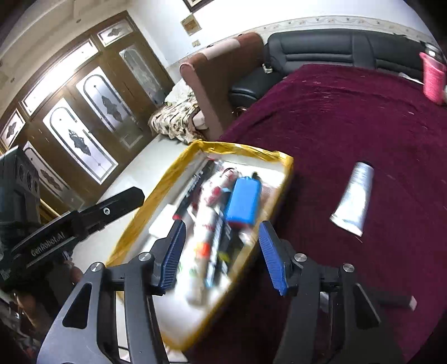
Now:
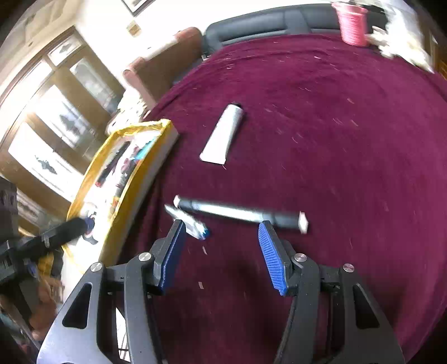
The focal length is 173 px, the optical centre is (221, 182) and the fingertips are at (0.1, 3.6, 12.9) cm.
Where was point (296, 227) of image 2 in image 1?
[408, 305]
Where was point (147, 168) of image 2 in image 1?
[269, 218]
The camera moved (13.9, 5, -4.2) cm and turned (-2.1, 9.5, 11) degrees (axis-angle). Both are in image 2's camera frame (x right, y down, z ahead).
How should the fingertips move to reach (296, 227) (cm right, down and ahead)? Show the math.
Same point in image 1: (408, 305)
Lens distortion: too large to triangulate
Estimated depth ≈ 13.5 cm
Right of the camera ≈ 6.4 cm
Down from the camera ≈ 3.8 cm
From the fingertips = (right, down, depth) - fingertips = (6.4, 3.8, 13.5) - (0.1, 3.6, 12.9) = (6.3, 0.2, 0.6) cm
Between the fingers? no
